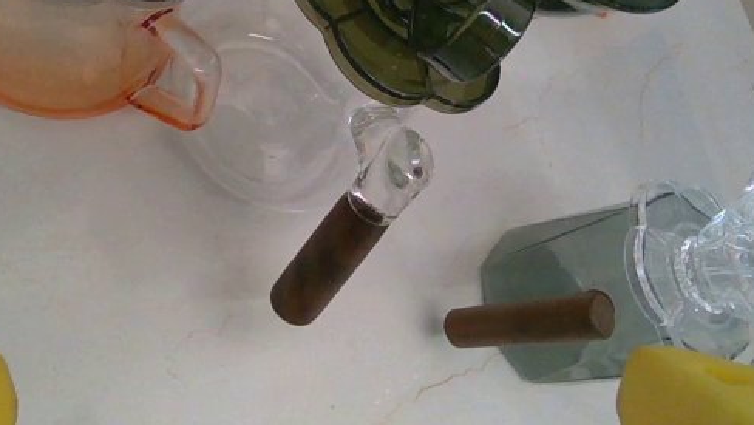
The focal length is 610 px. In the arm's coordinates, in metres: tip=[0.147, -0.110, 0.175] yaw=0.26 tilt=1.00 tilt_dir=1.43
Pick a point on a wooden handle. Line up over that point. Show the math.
Wooden handle: at (584, 316)
Spot straight below the gripper: (85, 413)
Offset right in the image ≈ 0.173 m
Offset up in the image ≈ 0.035 m
Image right, in the arm's axes = (cos(yaw), sin(yaw)) = (cos(0.26), sin(0.26)) = (0.966, 0.257)
Image up, in the arm's axes = (-sin(yaw), cos(yaw)) = (-0.257, 0.966)
Move = offset right · image right + offset up · image up = 0.173 · (0.966, 0.257) + 0.035 · (-0.257, 0.966) = (0.158, 0.078) m
Target = tip + move = (0.147, -0.110) + (0.158, 0.078) = (0.305, -0.032) m
Length of the move = √(0.158² + 0.078²) = 0.176 m
Lined up to begin with (within 0.02 m)? 0.176 ≥ 0.02, so no
